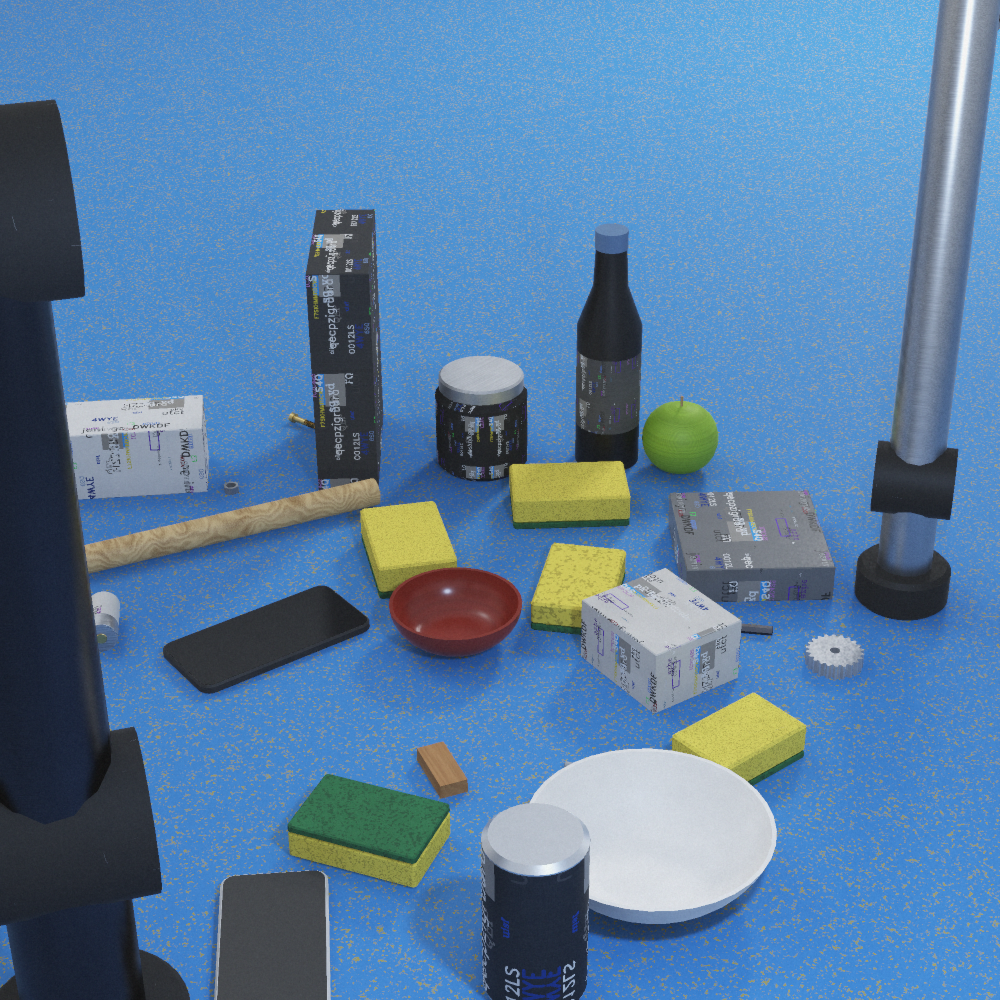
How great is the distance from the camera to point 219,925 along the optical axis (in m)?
1.24

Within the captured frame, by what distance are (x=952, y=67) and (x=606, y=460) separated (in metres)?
0.52

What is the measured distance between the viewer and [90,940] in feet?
3.51

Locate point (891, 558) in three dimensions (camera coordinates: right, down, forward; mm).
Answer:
(320, 48, 1555)

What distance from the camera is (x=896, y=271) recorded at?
7.200ft

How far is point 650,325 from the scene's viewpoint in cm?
207.0

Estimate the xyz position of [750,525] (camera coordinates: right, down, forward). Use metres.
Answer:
(0.215, 0.022, 1.634)

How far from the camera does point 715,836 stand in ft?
4.30

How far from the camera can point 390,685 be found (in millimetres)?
1488

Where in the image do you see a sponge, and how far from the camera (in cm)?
[369, 830], 129.4 cm

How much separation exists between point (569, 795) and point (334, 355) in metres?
0.53

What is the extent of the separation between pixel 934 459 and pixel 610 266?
1.168 ft

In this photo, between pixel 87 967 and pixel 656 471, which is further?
pixel 656 471

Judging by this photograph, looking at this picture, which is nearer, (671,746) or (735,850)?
(735,850)

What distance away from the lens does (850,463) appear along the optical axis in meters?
1.80

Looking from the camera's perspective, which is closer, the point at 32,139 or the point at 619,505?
the point at 32,139

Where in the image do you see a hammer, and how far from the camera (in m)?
[231,525], 1.666 m

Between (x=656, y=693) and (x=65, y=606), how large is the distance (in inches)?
23.12

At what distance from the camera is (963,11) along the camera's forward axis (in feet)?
4.61
